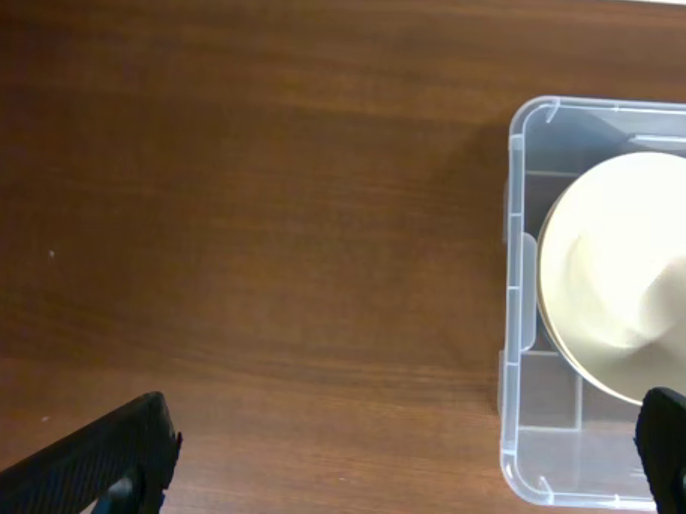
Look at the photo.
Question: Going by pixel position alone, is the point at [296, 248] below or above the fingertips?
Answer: Above

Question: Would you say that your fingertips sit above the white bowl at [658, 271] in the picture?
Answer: No

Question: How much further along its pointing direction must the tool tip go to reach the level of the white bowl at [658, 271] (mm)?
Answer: Approximately 312 mm

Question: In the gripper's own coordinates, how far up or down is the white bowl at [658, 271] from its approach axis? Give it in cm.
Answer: Down: 14.2 cm

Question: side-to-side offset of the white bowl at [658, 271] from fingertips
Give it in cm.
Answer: Right: 22.2 cm

